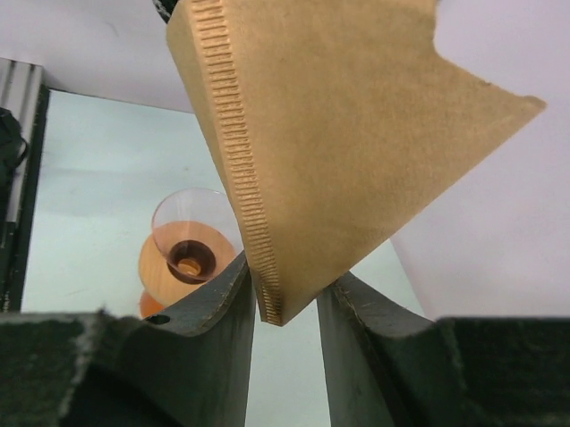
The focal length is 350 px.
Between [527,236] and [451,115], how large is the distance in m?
0.62

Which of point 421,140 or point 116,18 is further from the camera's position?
point 116,18

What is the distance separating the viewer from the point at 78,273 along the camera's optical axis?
49.4 cm

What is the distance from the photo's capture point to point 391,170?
90 millimetres

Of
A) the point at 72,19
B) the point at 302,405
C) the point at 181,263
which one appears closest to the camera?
the point at 181,263

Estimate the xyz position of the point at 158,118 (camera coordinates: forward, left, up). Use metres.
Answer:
(0.745, 0.268, 0.203)

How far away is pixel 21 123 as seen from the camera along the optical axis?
599 mm

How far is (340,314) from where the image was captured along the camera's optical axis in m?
0.08

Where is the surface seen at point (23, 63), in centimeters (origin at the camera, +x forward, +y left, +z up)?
(67.8, 50.7, 29.1)

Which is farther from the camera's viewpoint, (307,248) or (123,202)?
(123,202)

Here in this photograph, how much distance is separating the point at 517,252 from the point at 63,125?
833mm

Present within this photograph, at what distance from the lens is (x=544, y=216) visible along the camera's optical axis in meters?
0.56

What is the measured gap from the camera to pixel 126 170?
632 millimetres

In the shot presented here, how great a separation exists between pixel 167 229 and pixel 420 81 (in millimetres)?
392

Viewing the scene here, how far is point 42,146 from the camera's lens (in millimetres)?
592

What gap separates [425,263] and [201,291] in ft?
2.41

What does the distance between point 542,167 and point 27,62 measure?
96.1 centimetres

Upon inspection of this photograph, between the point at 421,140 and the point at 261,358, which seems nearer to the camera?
the point at 421,140

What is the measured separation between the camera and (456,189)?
0.69m

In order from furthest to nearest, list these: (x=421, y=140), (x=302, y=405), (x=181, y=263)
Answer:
(x=302, y=405), (x=181, y=263), (x=421, y=140)

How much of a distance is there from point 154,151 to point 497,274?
0.68 m

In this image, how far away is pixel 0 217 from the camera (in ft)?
1.61

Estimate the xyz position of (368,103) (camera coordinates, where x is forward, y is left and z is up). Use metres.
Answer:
(0.084, -0.020, 0.027)
